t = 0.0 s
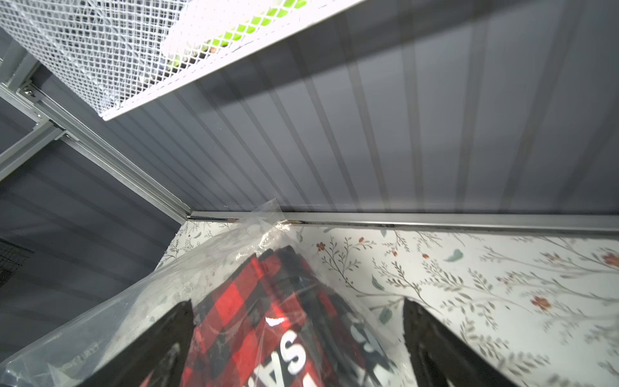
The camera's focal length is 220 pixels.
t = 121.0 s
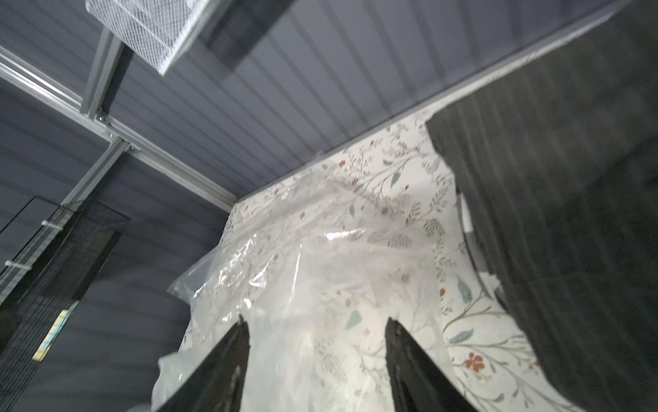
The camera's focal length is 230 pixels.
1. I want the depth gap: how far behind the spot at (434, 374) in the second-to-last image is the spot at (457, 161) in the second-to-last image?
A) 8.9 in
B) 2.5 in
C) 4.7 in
A) 8.9 in
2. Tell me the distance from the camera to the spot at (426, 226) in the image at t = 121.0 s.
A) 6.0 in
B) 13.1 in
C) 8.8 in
B) 13.1 in
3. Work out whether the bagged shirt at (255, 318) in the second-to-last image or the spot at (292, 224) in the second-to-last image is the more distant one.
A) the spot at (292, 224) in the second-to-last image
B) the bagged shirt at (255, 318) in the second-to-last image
A) the spot at (292, 224) in the second-to-last image
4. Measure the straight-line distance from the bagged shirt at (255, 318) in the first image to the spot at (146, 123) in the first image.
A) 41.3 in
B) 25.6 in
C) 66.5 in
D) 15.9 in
D) 15.9 in
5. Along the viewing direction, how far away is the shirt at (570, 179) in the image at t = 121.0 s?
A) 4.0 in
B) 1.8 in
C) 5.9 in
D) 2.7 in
C) 5.9 in
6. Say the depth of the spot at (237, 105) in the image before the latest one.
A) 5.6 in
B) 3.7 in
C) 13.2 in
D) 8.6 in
C) 13.2 in
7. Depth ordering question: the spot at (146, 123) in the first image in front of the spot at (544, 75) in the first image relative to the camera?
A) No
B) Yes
A) No
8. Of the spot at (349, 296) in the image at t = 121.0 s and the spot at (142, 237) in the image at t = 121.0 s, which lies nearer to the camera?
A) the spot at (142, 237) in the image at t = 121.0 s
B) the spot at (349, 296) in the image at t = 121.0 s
B) the spot at (349, 296) in the image at t = 121.0 s
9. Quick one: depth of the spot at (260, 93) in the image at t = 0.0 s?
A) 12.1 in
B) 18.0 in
A) 12.1 in
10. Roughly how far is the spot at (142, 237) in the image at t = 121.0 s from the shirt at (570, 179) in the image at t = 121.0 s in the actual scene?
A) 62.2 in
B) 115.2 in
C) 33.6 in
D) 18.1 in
C) 33.6 in
